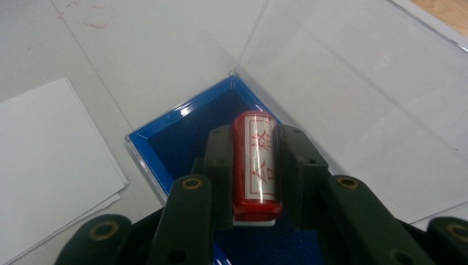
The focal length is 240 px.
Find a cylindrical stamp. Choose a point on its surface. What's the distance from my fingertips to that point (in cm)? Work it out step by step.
Where the fingertips would meet: at (252, 146), depth: about 11.2 cm
Cylindrical stamp: at (257, 207), depth: about 8.4 cm
Ahead = object depth - fingertip depth = 8.4 - 11.2 = -2.8 cm
Right of the fingertips: about 0.0 cm
Down from the fingertips: about 2.0 cm
Distance = sqrt(ahead^2 + right^2 + down^2) = sqrt((-2.8)^2 + 0.0^2 + 2.0^2) = 3.4 cm
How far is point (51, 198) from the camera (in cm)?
14.0
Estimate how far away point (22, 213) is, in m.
0.136
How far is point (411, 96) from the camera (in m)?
0.191
